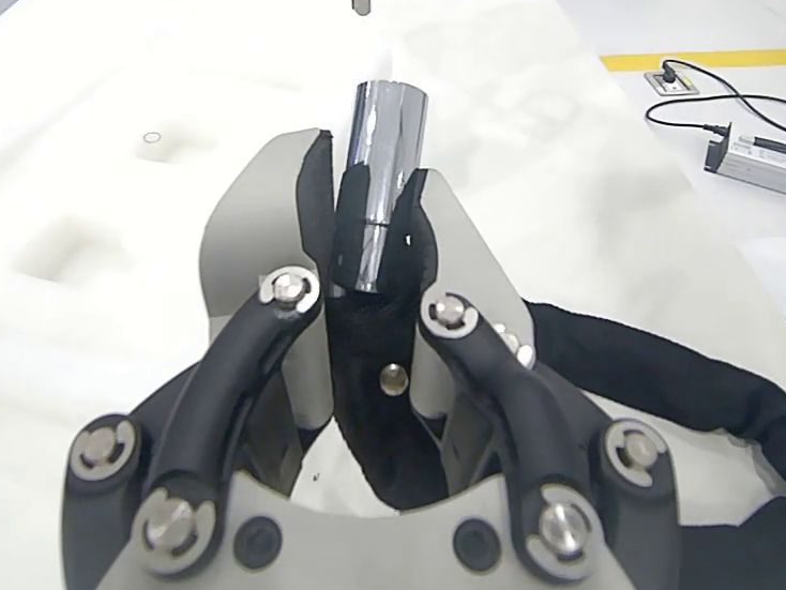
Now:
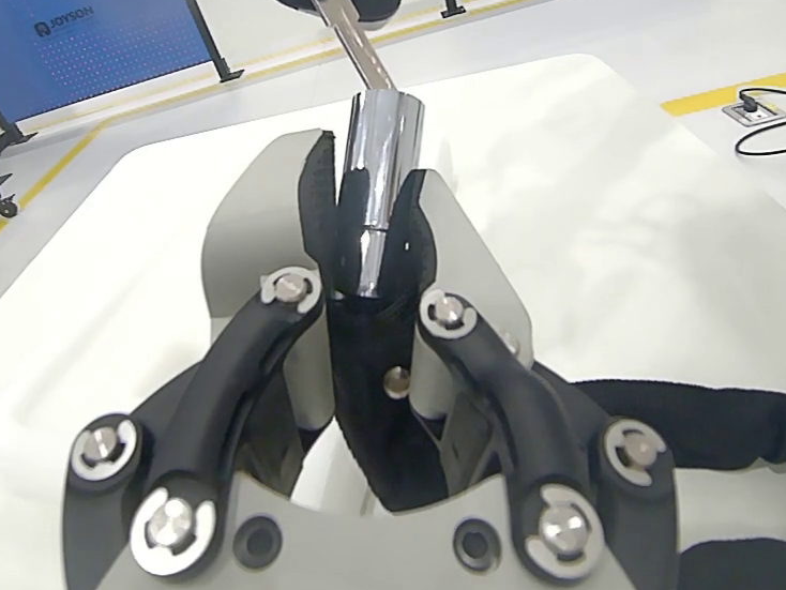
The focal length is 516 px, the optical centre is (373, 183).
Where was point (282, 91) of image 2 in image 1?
out of view
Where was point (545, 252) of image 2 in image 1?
[468, 183]
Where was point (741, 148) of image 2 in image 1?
[651, 114]
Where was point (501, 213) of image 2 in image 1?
[432, 137]
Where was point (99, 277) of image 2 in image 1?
out of view
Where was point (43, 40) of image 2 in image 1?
out of view
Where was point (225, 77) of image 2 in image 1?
out of view
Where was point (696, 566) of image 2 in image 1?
hidden
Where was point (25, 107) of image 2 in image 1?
out of view
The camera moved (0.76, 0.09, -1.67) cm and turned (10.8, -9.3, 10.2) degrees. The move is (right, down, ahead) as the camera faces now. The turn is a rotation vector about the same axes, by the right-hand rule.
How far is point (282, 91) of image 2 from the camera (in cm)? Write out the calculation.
Match in image 1: out of view, so can't triangulate
Estimated depth ~ 276.9 cm
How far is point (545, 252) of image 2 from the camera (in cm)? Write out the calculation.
Match in image 1: (468, 183)
Lens distortion: small
With the camera's turn undone = (468, 183) rotated by (-10.8, 9.3, -10.2) degrees = (567, 258)
Shift in x = 567 - 545 = 22 px
Pixels from centre = 567 - 373 = 194 px
Depth = (focal length * move right - pixels from centre * move ahead) / shift = (516 * 0.76 - 194 * (-1.67)) / 22 = (392.16 - (-323.98)) / 22 = 716.14 / 22 = 32.6 cm
